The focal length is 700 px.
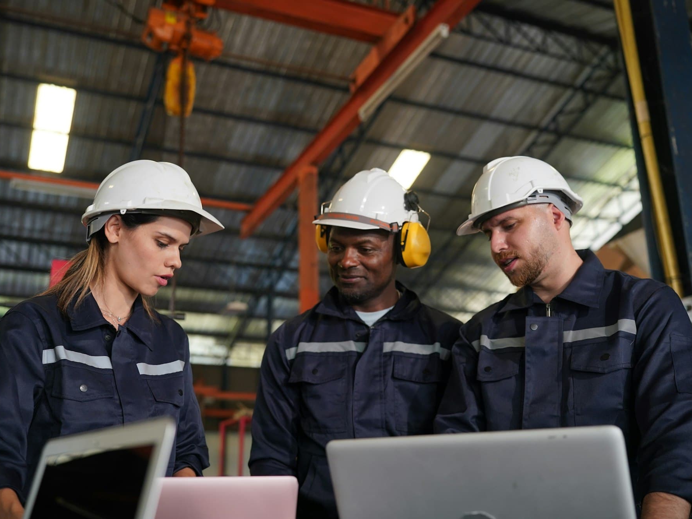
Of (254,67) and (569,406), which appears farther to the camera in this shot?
(254,67)

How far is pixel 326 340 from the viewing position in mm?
3472

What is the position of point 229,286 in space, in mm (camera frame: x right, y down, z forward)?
(-3287, 756, 19746)

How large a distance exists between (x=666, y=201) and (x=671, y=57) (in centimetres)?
92

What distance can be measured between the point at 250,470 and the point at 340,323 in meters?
0.83

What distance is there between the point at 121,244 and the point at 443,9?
15.4 ft

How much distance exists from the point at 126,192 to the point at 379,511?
5.65ft

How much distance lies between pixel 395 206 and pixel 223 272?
1600cm

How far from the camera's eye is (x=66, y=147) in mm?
13724

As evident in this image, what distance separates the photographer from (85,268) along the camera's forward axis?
8.77 ft

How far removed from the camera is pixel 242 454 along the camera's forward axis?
11.7 m

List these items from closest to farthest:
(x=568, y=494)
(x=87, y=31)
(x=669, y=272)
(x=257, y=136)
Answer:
(x=568, y=494), (x=669, y=272), (x=87, y=31), (x=257, y=136)

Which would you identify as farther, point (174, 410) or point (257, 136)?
point (257, 136)

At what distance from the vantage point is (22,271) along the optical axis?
1777cm

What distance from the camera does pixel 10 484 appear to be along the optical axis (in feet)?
6.65

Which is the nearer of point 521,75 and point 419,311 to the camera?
point 419,311

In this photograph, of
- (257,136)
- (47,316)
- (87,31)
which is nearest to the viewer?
(47,316)

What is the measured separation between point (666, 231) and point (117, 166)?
484 inches

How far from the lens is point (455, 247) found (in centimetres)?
1947

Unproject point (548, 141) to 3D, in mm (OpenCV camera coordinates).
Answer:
(4651, -2707, 16282)

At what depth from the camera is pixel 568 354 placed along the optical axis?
8.94ft

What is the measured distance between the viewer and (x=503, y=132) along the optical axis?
51.4ft

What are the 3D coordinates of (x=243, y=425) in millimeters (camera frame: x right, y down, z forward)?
(-1755, 2837, 11981)
